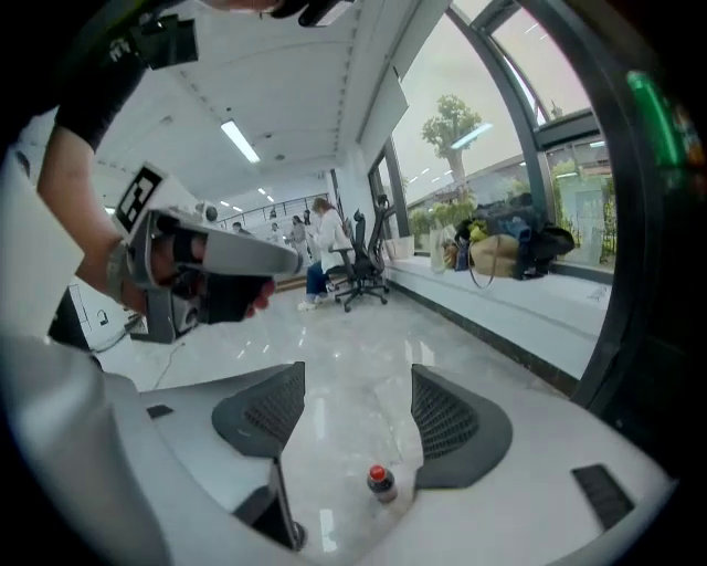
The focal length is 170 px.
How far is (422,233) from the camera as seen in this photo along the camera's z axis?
1.81 m

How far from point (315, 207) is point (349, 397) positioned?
178.4 centimetres

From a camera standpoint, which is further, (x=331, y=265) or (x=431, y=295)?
(x=331, y=265)

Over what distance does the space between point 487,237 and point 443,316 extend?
72.0 centimetres

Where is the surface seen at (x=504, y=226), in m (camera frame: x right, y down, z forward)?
(0.660, -0.265, 0.585)

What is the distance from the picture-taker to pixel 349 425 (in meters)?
0.56

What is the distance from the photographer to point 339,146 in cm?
296.8

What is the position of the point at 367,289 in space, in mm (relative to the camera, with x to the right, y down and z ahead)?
(129, 46, 1979)

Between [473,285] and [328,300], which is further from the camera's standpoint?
[328,300]

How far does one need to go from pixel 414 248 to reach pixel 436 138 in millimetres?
1201

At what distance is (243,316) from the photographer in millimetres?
164

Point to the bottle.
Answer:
(381, 482)

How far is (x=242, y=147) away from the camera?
185.1 centimetres

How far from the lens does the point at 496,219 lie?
607 millimetres

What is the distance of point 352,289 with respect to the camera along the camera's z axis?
6.595 feet

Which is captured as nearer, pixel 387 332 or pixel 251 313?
pixel 251 313

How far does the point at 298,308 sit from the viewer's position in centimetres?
206.4

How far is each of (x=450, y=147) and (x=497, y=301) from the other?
1220mm
